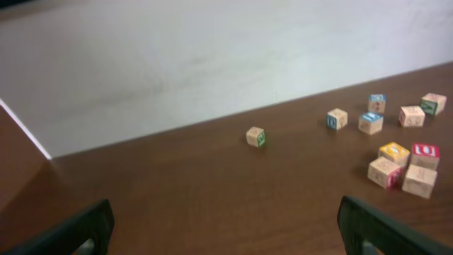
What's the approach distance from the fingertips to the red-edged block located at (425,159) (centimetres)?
Estimated 22.2 centimetres.
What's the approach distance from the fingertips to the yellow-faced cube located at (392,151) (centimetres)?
Estimated 24.6 centimetres.
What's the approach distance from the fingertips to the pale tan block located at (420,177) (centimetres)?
Estimated 18.5 centimetres.
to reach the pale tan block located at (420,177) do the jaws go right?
yep
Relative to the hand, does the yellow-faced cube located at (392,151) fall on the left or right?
Right!
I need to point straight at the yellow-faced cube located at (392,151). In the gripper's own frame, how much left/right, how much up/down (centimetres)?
Go 26.9 centimetres right and 12.5 centimetres down.
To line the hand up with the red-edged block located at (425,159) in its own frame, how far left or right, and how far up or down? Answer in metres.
It's 0.305 metres right and 0.125 metres down.
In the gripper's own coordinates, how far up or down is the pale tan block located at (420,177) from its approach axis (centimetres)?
Go 13.0 centimetres down.
